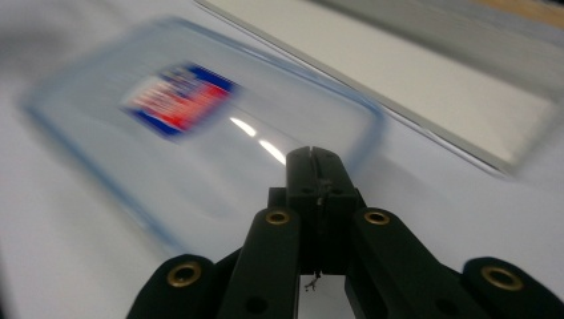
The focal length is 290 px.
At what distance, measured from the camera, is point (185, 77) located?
283 mm

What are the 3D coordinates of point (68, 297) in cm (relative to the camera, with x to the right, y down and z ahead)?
(-12.2, 7.9, 16.5)

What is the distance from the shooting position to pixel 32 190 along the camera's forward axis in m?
0.211

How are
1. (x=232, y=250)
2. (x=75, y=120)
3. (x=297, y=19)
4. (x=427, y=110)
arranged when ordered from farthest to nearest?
(x=297, y=19), (x=75, y=120), (x=427, y=110), (x=232, y=250)

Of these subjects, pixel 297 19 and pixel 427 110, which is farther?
pixel 297 19

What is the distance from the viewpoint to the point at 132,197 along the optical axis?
0.203 metres

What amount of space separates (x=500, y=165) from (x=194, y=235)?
20.6 centimetres

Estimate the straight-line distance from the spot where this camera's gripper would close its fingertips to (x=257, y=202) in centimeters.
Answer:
8.9

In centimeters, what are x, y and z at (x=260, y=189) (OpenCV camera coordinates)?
(-1.5, 2.1, 20.2)

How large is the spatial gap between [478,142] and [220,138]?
0.188 meters

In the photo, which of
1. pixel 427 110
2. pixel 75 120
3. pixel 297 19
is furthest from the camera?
pixel 297 19

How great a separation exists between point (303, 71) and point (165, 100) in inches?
5.23

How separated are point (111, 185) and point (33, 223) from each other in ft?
0.171

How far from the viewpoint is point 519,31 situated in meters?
0.276

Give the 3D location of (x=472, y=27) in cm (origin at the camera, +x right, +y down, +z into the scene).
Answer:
(18.9, -13.0, 28.3)

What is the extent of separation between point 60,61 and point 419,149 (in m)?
0.372

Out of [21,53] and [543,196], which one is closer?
[543,196]

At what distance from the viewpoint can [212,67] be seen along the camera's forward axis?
0.292 metres

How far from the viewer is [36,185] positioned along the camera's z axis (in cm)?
21.4

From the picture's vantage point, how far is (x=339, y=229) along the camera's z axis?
74 mm

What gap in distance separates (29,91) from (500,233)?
41.3cm

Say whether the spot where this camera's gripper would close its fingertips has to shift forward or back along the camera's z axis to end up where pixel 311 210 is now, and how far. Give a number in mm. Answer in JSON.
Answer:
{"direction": "back", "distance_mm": 38}

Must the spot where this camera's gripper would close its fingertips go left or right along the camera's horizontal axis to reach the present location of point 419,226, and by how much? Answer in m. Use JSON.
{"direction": "right", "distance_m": 0.077}

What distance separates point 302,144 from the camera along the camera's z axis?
8.84 inches

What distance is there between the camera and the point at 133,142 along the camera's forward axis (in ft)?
0.772

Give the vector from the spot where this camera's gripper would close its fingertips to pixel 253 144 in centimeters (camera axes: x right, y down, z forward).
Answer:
(-3.1, -1.8, 11.5)
